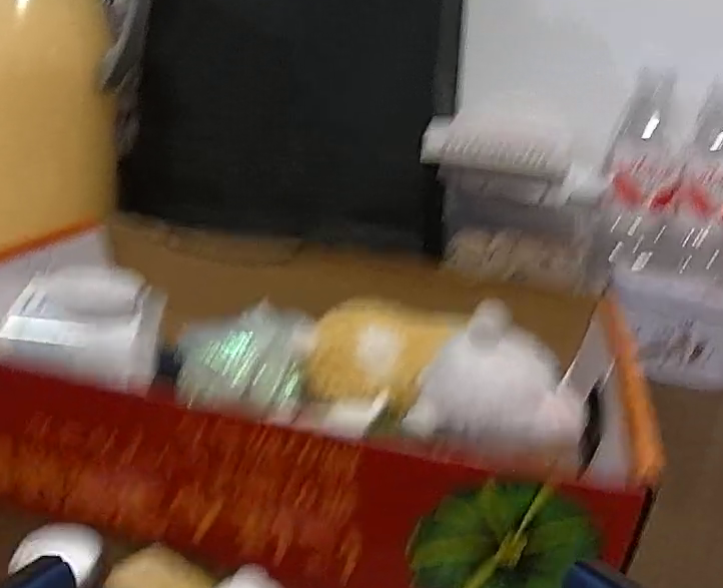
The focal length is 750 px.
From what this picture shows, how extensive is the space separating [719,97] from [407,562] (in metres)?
0.51

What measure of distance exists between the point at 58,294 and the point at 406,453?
6.56 inches

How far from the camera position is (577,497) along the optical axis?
203 mm

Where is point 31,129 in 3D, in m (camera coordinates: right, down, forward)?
(-0.226, -0.119, 0.473)

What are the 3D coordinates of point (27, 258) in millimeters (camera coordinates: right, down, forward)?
(-191, -24, 399)

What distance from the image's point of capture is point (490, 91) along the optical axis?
632 millimetres

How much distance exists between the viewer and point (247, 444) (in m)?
0.22

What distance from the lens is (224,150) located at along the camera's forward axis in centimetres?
58.9

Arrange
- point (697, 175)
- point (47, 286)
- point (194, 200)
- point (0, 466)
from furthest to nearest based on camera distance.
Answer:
1. point (194, 200)
2. point (697, 175)
3. point (47, 286)
4. point (0, 466)

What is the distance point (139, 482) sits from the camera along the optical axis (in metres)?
0.24

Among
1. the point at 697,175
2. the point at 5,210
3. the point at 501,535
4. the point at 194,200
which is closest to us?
the point at 501,535

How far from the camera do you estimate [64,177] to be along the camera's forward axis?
495 millimetres

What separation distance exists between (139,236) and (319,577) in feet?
0.99

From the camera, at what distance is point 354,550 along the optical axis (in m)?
0.23

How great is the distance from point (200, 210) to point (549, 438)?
0.41 metres

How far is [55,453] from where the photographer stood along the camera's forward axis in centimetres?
24.7

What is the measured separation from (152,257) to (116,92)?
0.14 metres

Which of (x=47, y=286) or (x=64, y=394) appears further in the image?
(x=47, y=286)

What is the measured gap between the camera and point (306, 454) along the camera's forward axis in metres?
0.22

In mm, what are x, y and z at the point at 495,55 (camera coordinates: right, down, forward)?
(117, -210, 622)

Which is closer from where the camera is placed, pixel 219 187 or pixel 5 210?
pixel 5 210

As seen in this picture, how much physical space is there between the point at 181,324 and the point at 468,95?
329 millimetres

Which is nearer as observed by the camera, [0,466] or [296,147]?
[0,466]
